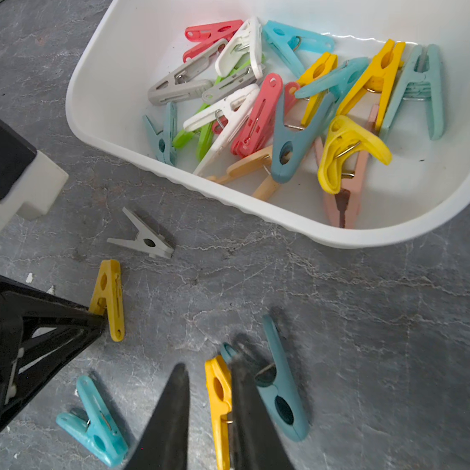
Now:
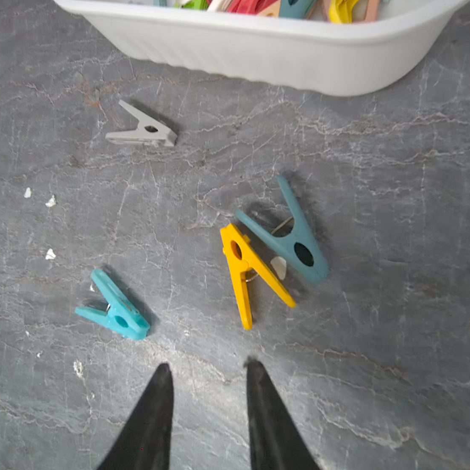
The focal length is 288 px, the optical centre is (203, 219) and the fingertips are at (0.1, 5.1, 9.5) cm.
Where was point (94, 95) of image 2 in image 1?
[102, 192]
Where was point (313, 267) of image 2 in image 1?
[292, 426]
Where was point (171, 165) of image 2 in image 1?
[166, 278]
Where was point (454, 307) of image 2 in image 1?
out of view
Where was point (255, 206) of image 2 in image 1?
[242, 338]
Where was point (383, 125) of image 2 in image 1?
[369, 278]
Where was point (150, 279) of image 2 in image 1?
[133, 395]
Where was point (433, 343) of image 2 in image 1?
out of view
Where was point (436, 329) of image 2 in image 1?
out of view
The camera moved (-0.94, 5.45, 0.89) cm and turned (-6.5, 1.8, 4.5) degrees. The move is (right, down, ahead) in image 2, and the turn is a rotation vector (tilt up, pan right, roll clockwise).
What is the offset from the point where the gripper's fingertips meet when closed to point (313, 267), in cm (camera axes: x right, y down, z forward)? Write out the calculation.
Match in image 1: (292, 426)
Lens distortion: small, but non-square pixels can throw off triangulation
Depth ≈ 15.0 cm
Right of the camera ≈ 5.8 cm
Down from the camera ≈ 2.3 cm
Offset = (right, down, depth) - fingertips = (5.8, 2.3, 15.0) - (0.1, 5.1, 9.5) = (5.7, -2.8, 5.5) cm
If I closed now, would that point be between the fingertips? no
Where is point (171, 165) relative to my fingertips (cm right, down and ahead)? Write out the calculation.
Match in image 1: (166, 278)
Lens distortion: small, but non-square pixels can throw off triangulation
Depth ≈ 20.5 cm
Right of the camera ≈ -2.2 cm
Down from the camera ≈ -3.5 cm
Offset = (right, down, depth) - fingertips = (-2.2, -3.5, 20.5) - (0.1, 5.1, 9.5) = (-2.3, -8.6, 11.0) cm
If I closed now, would that point be between the fingertips? no
